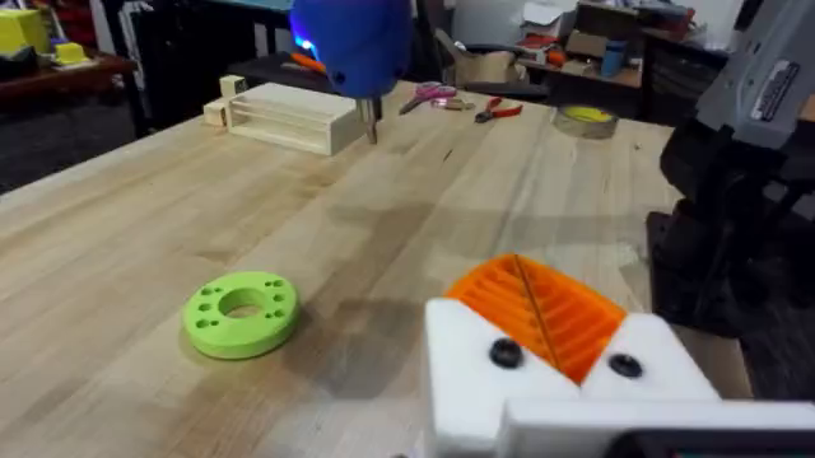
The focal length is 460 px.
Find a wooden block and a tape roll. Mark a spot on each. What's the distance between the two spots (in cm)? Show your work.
Wooden block: at (303, 120), depth ≈ 67.3 cm
Tape roll: at (581, 121), depth ≈ 78.5 cm
Offset across the image ≈ 44.7 cm
Depth offset = 78.5 - 67.3 = 11.2 cm
Total distance = sqrt(offset across the image^2 + depth offset^2) = sqrt(44.7^2 + 11.2^2) = 46.1 cm
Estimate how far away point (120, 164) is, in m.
0.612
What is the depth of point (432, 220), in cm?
53.6
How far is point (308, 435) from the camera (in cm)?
30.4
